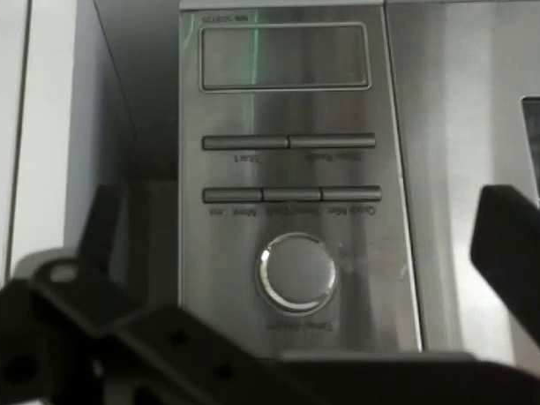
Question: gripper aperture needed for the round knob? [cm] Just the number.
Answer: 2.7

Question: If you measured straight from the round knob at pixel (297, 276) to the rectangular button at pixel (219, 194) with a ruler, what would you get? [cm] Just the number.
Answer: 4.4

